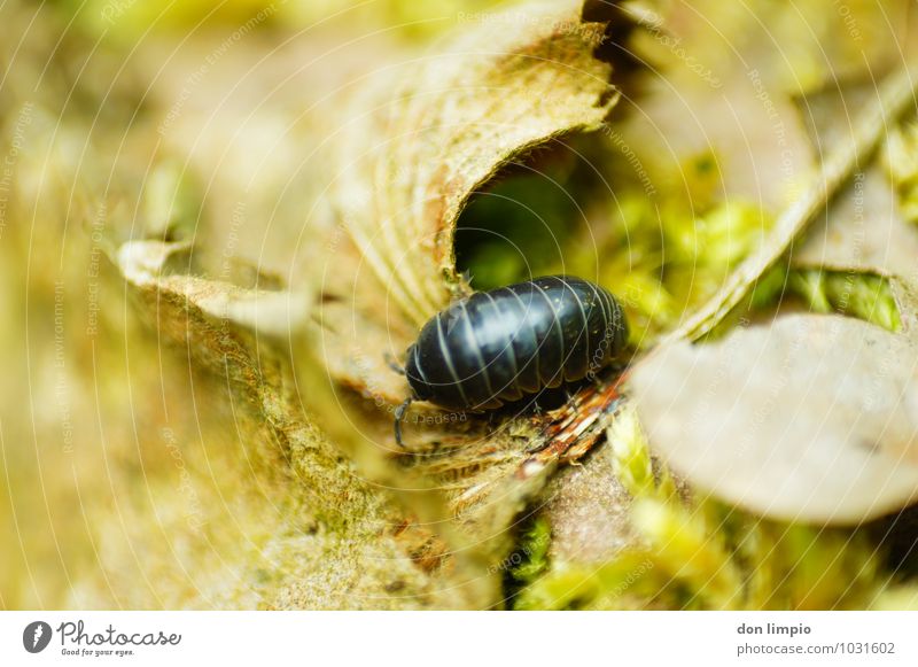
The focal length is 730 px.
- For a two-finger grasp, how wide is the dark segmented shell, in cm? Return JSON.
- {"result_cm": 0.5}
- Length of the dark segmented shell, in cm? Return JSON.
- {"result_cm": 1.1}
- Distance of the dark segmented shell from the lens, in cm? Return JSON.
- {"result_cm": 3.6}
